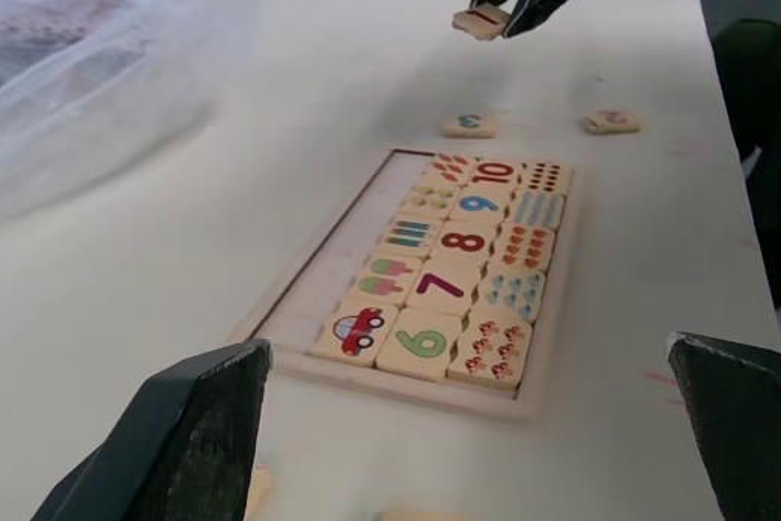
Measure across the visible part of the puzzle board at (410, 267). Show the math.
Real span: about 12.9 cm
Edge pixels: (305, 248), (563, 297)
Span in pixels = sqrt((563 - 305)^2 + (297 - 248)^2) = 263 px
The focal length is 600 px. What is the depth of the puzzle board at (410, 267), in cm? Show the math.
Depth = focal length * real span / span in pixels = 600 * 12.9 / 263 = 29.4 cm
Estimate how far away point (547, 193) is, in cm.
33.2
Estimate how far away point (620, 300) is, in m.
0.267
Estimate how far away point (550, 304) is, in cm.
26.3
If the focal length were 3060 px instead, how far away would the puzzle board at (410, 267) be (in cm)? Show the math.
Depth = focal length * real span / span in pixels = 3060 * 12.9 / 263 = 150.1 cm
